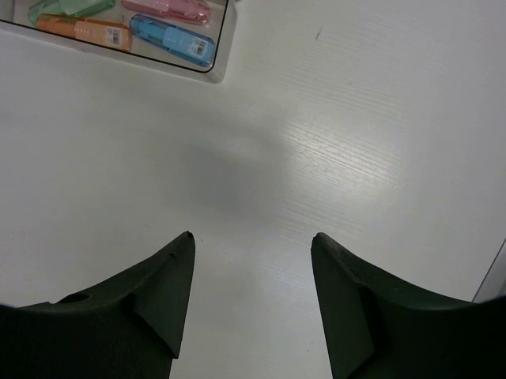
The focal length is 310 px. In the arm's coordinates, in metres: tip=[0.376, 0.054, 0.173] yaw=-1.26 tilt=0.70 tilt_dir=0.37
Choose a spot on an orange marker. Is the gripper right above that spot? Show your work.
Orange marker: pixel (111, 35)
Where the gripper would land: (263, 185)
Offset right in the image ≈ -0.145 m
Offset up in the image ≈ 0.150 m
Image right, in the arm's axes = (cos(yaw), sin(yaw)) = (cos(-1.26), sin(-1.26)) = (0.306, -0.952)
Image up, in the arm's axes = (-sin(yaw), cos(yaw)) = (0.952, 0.306)
Move = offset right × image right + offset up × image up = -0.145 × (0.306, -0.952) + 0.150 × (0.952, 0.306) = (0.098, 0.184) m
Target = tip + move = (0.376, 0.054) + (0.098, 0.184) = (0.474, 0.238) m
Distance to move = √(0.098² + 0.184²) = 0.208 m
Lined up (within 0.02 m)? 0.208 ≥ 0.02, so no
